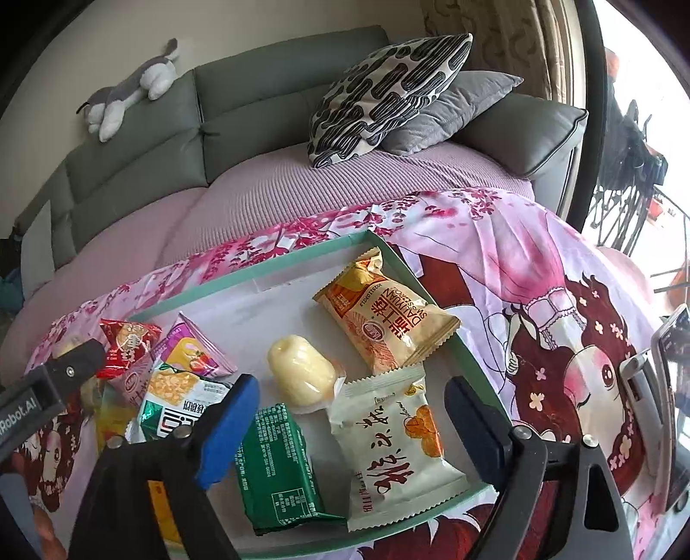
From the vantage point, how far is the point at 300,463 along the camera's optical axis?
0.12 meters

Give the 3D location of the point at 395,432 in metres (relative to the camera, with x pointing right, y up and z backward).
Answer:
(0.024, -0.067, -0.126)

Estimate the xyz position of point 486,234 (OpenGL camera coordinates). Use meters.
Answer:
(0.158, 0.080, -0.270)

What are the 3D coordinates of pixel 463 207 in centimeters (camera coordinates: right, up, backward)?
(15.0, 12.8, -31.1)

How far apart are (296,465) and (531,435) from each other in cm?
10.9

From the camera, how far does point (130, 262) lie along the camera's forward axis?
429 millimetres

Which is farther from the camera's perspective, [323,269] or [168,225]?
[168,225]

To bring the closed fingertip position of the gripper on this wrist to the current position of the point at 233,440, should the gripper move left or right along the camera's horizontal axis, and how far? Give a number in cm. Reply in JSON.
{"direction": "left", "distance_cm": 4.3}

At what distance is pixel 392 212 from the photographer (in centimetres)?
32.2

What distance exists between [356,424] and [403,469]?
0.04 meters

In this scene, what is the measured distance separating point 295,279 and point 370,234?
8.5cm

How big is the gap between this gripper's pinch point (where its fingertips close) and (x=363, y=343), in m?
0.04

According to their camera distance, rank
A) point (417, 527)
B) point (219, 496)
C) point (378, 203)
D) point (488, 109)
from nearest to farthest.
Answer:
point (417, 527) < point (219, 496) < point (378, 203) < point (488, 109)

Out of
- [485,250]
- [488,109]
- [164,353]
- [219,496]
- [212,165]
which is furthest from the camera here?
[212,165]

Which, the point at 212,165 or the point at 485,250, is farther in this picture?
the point at 212,165

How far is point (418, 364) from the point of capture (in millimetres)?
160

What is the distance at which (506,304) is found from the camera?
0.20 metres

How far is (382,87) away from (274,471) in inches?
21.72

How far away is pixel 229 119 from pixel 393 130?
0.63 m

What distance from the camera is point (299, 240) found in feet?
1.01

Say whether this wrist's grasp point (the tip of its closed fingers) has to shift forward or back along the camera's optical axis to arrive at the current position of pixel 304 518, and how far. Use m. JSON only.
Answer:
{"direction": "back", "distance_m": 0.032}

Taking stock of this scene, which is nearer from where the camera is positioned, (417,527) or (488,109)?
(417,527)

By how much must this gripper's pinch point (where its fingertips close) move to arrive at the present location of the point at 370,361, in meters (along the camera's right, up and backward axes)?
(0.012, 0.001, -0.034)

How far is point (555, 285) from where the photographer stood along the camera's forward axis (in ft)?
0.65

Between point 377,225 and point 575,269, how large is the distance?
242mm

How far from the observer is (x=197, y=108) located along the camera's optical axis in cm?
68.9

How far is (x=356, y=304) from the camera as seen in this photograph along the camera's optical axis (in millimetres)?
183
